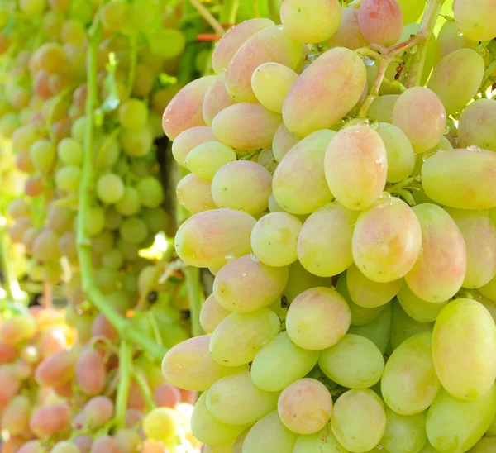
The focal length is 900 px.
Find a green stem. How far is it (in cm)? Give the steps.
Pixel: (123, 383)
Edge pixels: (120, 427), (126, 340)
Apparent size = √((126 - 120)² + (427 - 340)²) = 87 px
True size ≈ 5.0 cm
Depth = focal length · true size / apparent size = 900 · 5.0 / 87 = 51.7 cm
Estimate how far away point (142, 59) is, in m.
0.589
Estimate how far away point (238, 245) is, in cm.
31.7
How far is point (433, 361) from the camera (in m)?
0.299
